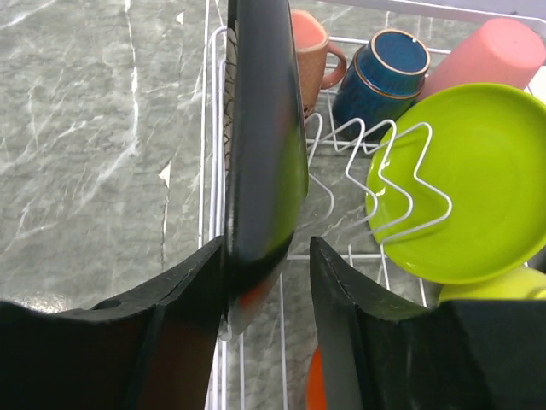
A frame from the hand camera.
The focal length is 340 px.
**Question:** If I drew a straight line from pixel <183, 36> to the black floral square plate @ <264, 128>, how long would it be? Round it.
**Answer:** 0.31 m

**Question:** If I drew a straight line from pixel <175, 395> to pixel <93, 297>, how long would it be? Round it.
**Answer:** 0.21 m

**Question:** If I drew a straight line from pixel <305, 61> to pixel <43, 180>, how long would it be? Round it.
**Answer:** 0.24 m

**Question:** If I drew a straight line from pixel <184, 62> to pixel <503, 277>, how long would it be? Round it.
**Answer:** 0.35 m

